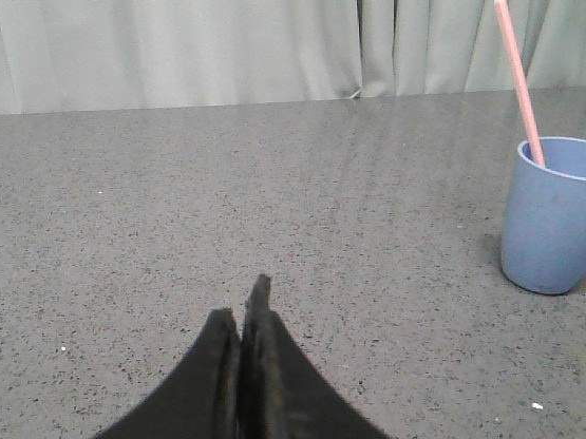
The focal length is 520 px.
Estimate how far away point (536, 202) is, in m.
0.378
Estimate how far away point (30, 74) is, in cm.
75.5
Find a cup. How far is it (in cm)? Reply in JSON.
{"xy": [545, 218], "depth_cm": 37.8}
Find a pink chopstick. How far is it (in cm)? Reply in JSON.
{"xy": [503, 16], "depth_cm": 36.6}
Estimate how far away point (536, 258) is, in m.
0.395
